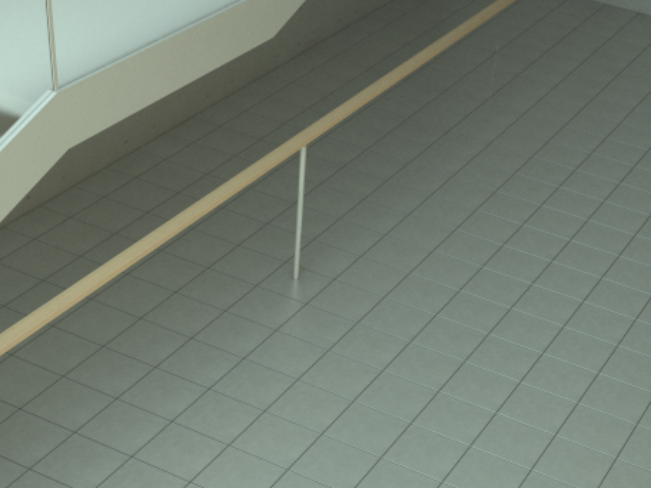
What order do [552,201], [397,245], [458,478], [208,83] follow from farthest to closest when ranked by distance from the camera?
[208,83] > [552,201] > [397,245] > [458,478]

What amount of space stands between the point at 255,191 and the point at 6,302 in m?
1.93

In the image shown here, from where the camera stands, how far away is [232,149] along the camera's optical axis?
27.7 ft

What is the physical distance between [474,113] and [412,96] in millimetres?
494

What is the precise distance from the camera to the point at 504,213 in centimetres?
794

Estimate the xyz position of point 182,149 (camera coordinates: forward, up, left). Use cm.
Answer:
(838, 59, 94)

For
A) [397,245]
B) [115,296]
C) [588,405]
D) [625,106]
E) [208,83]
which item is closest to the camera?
[588,405]

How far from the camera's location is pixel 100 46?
511 centimetres

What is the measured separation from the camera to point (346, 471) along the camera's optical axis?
559 cm

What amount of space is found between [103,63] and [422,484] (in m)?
2.27

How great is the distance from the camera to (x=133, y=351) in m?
6.32

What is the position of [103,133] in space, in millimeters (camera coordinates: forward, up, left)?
(7965, 650, 1375)

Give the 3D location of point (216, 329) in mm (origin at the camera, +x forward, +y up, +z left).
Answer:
(6544, -462, 577)

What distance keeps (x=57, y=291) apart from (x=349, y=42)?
169 inches

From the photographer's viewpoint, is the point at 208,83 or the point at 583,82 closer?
the point at 208,83

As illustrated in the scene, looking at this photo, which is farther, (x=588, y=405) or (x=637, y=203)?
(x=637, y=203)

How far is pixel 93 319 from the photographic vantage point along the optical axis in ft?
21.5

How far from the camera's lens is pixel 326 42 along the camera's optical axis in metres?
10.2

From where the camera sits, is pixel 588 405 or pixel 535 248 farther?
pixel 535 248

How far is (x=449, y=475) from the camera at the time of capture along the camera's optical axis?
5.61 metres

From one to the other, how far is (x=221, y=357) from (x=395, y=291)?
47.5 inches

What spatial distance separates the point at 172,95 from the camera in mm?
8544

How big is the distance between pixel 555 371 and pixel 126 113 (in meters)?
2.60
